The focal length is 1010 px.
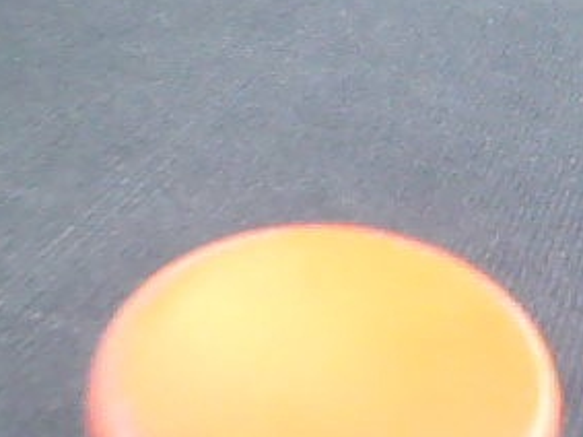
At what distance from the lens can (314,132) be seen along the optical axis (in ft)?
0.815

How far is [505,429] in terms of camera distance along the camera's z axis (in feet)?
0.257

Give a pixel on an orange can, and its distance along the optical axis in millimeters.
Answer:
(326, 394), 81 millimeters

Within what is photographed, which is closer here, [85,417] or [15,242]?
[85,417]

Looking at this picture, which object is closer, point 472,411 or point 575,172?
point 472,411

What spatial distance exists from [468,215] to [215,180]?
0.057m

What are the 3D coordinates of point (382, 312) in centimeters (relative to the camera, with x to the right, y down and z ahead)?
(0.8, 0.8, 9.0)

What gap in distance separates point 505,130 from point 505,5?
0.072 m

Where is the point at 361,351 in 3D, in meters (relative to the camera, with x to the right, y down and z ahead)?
(0.006, 0.011, 0.085)

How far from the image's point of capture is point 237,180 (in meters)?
0.231

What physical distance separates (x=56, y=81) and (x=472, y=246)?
115 millimetres

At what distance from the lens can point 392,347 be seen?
0.086 m

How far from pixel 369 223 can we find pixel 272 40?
8.8cm

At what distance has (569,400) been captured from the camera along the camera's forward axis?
17.9 cm

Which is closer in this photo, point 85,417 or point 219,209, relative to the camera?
point 85,417

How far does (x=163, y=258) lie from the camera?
20.7 cm

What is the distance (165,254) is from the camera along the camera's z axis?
208 mm

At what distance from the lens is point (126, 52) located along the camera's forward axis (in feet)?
0.906
